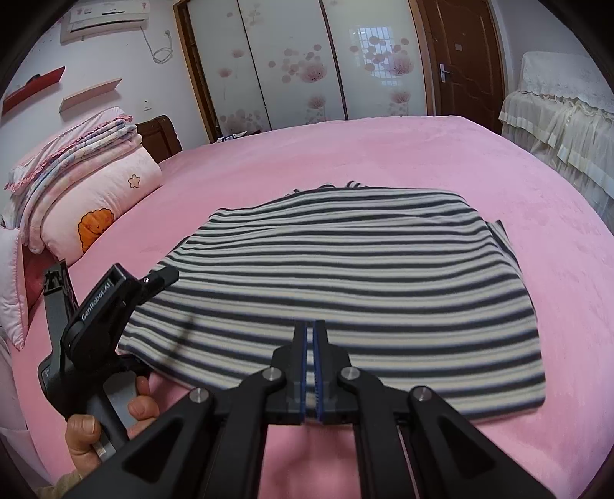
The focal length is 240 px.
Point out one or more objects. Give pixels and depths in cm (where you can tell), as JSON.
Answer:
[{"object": "striped garment", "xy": [345, 292], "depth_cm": 21.1}, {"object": "pink bed", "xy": [384, 154], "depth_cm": 53.2}, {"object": "brown door", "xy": [461, 58]}]

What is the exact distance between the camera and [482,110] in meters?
1.613

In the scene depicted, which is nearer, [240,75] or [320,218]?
[320,218]

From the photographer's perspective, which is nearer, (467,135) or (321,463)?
(321,463)

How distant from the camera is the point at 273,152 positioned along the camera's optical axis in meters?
0.757

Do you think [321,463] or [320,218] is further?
[320,218]

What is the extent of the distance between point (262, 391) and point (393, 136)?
32.69 inches

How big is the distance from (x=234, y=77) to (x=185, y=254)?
2.219m

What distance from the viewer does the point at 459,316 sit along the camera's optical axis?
16.7 cm

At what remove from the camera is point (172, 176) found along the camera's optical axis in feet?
3.165

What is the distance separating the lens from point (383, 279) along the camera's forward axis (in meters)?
0.217

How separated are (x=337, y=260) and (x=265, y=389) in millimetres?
192

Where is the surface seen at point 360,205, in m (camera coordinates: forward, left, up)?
(0.317, -0.073, 0.083)

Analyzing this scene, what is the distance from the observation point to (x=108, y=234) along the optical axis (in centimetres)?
58.4

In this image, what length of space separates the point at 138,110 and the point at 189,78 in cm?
77.2

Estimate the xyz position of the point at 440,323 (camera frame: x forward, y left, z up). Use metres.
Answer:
(0.168, -0.108, -0.048)

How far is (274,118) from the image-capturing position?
6.077 ft

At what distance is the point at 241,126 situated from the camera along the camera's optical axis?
197.9cm
